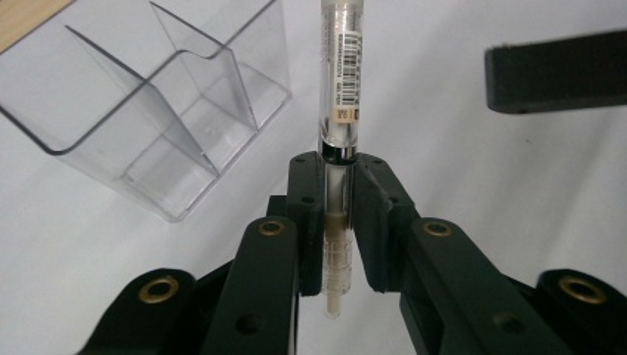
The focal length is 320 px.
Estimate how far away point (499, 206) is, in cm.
21.0
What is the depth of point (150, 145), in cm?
14.6
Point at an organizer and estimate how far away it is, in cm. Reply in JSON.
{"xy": [153, 130], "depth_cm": 14.2}
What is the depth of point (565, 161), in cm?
22.1
